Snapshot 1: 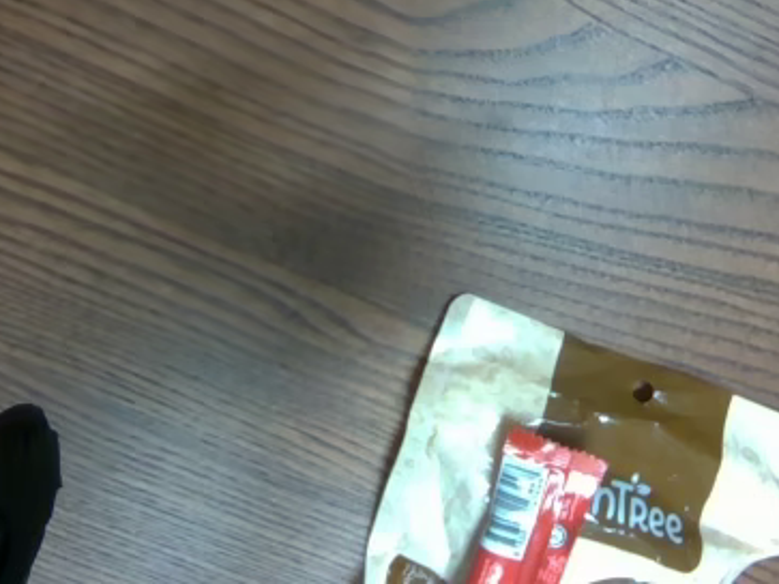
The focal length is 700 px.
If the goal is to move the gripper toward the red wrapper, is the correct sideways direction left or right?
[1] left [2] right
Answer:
[2] right
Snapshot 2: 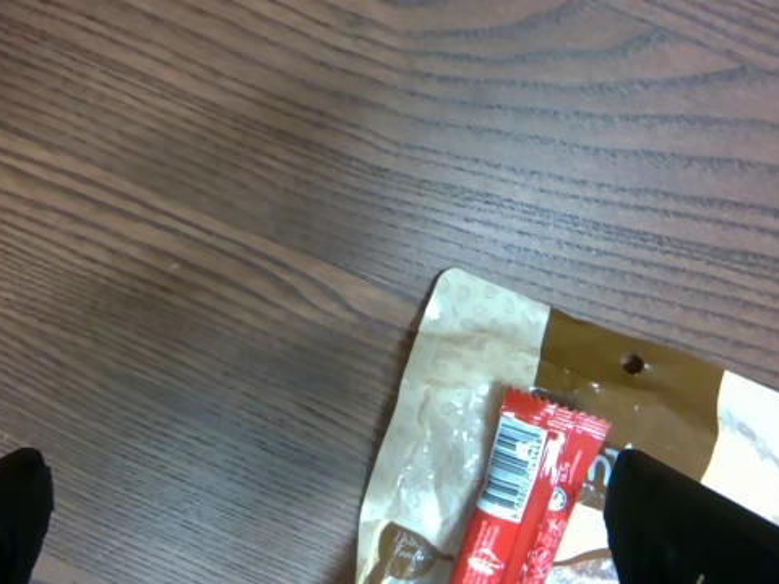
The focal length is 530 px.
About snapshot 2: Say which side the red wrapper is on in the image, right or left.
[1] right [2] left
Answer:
[1] right
